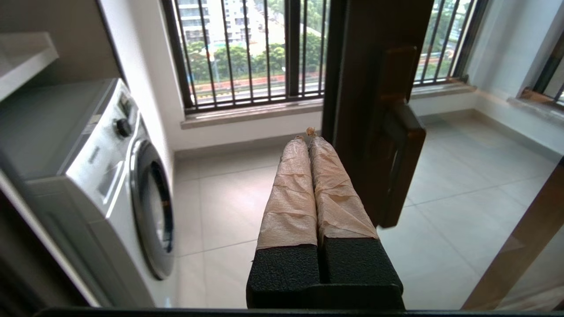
Point (253,93) sits 2.04 metres from the camera.
The depth at point (144,146) is 0.92 metres.
Along the camera's viewing axis, point (501,131) is 2.21 metres out.
In this image, the depth of point (201,291) is roughly 1.28 metres.
The distance from point (501,131) to point (144,146) is 2.52 metres.
From the camera's viewpoint, the closer of point (454,223) and point (451,161) is point (454,223).
Point (451,139) is at a depth of 2.11 metres.
